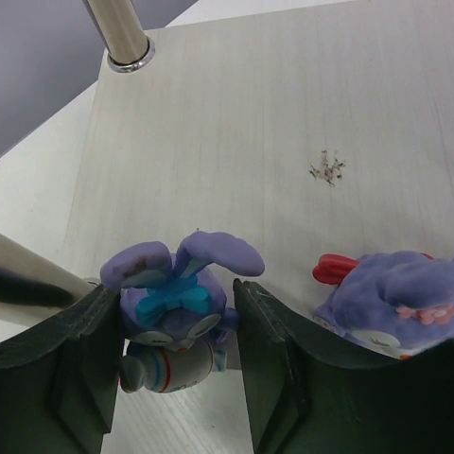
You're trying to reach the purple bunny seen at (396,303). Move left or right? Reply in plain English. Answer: To grasp the purple bunny seen at (396,303), the jaws have to slide right.
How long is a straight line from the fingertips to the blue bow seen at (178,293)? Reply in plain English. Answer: The blue bow seen at (178,293) lies roughly 38 mm from the fingertips.
